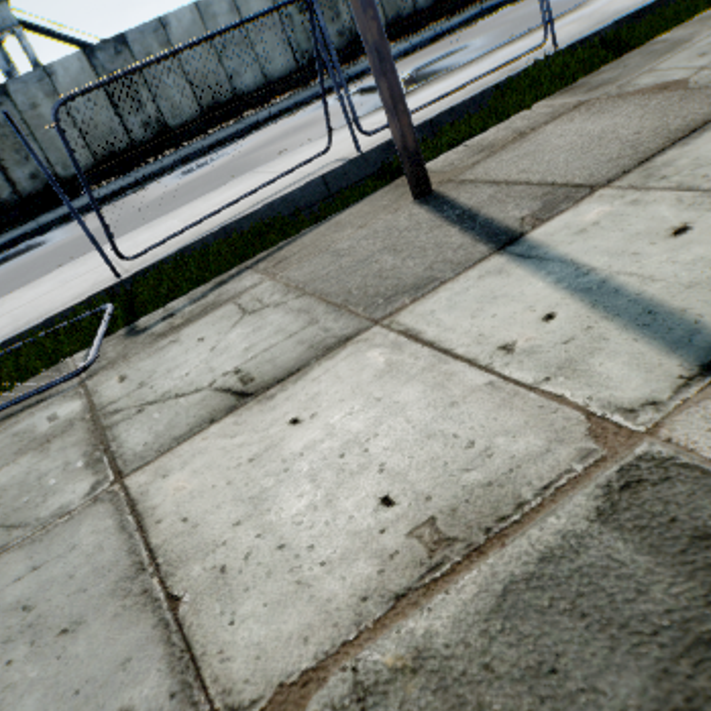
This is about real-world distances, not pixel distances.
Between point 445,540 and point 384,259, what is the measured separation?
325 centimetres

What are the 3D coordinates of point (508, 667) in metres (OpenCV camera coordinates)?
(0.46, 0.94, 1.90)

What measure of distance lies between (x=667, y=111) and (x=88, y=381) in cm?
551

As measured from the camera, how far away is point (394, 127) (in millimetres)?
6160

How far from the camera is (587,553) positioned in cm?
216

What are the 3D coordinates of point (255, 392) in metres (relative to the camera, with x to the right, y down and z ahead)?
(-0.64, 0.25, 4.11)

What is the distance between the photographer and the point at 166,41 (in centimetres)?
2025

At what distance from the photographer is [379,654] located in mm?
2091

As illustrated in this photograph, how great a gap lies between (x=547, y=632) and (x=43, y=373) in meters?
5.47

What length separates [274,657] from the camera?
2235 mm

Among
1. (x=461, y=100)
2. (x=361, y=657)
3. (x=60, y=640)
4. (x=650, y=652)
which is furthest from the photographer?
(x=461, y=100)

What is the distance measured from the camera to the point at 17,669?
2.65m

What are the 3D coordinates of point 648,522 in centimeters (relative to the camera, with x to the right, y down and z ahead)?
(98, 57, 218)

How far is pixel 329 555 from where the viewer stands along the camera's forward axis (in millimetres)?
2588

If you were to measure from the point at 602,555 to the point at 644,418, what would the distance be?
28.7 inches

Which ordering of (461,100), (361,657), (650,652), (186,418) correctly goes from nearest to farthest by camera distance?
(650,652)
(361,657)
(186,418)
(461,100)

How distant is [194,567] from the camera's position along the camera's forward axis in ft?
9.26

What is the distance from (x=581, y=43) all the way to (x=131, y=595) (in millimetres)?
9832

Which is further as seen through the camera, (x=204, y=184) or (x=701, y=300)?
(x=204, y=184)

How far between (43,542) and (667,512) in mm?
3075

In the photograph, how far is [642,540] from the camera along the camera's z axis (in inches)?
83.7

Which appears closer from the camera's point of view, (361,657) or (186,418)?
(361,657)

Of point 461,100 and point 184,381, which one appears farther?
point 461,100
